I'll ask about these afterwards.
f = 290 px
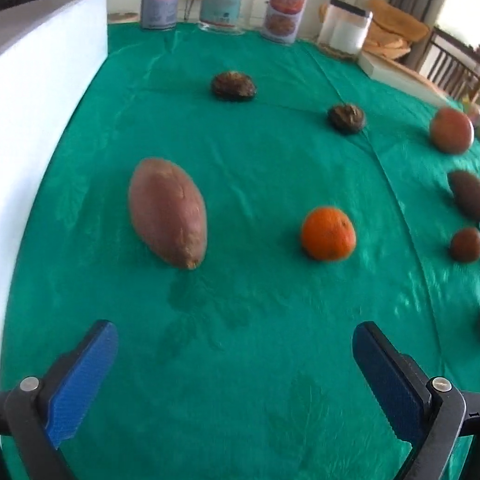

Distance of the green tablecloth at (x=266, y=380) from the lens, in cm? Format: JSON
{"value_cm": 12.6}

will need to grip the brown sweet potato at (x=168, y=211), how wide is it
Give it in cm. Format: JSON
{"value_cm": 3.8}

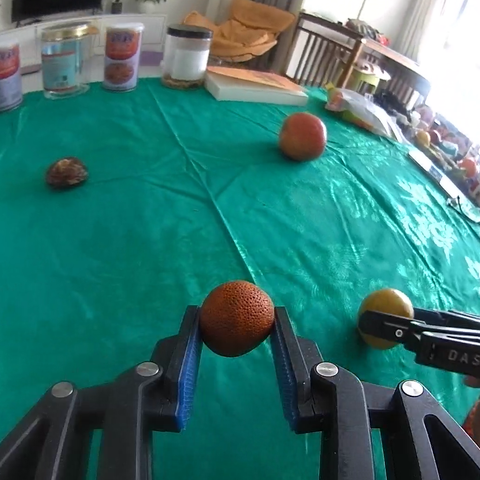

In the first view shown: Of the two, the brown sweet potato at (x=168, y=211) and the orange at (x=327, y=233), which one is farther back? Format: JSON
{"value": "orange"}

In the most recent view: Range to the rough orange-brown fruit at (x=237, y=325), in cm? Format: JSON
{"value_cm": 10.5}

